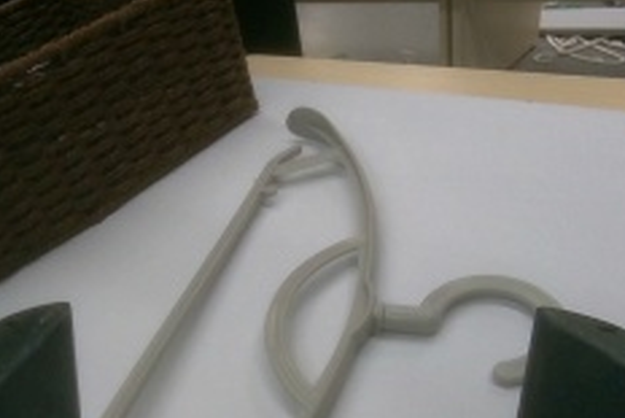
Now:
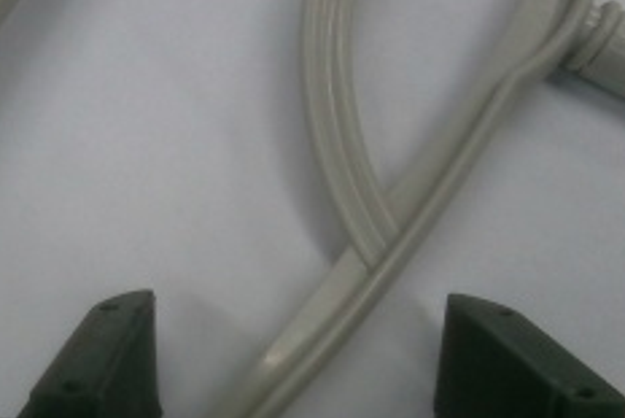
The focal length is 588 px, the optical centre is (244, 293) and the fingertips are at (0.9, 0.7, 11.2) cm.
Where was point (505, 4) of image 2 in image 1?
[348, 316]
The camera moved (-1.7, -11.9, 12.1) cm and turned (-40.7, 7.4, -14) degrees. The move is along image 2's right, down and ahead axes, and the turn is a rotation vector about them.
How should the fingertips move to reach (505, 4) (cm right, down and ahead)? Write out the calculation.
Match in image 1: (348, 316)
Lens distortion: small
With the camera's turn undone = (348, 316) rotated by (40.7, -7.4, 14) degrees = (335, -141)
Shift in x = 335 − 505 = -170 px
Pixels from centre = 335 − 244 = 91 px
Depth = (focal length × move right − pixels from centre × move ahead) / shift = (588 × (-1.7) − 91 × 12.1) / (-170) = (-999.6 − 1101.1) / (-170) = -2100.7 / (-170) = 12.4 cm
Right of the camera = (x − centre x) × depth / focal length = (505 − 244) × 12.4 / 588 = 5.5 cm
Down from the camera = (y − centre y) × depth / focal length = (4 − 293) × 12.4 / 588 = -6.1 cm
Offset = (right, down, depth) − fingertips = (5.5, -6.1, 12.4) − (0.9, 0.7, 11.2) = (4.6, -6.8, 1.2) cm
Between the fingers? no
